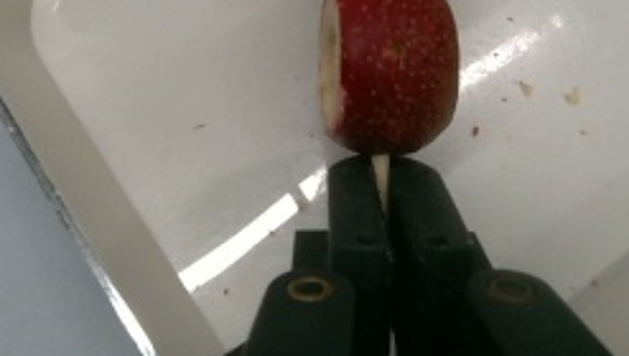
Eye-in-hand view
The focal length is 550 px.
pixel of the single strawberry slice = Not in this picture.
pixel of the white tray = (x=36, y=158)
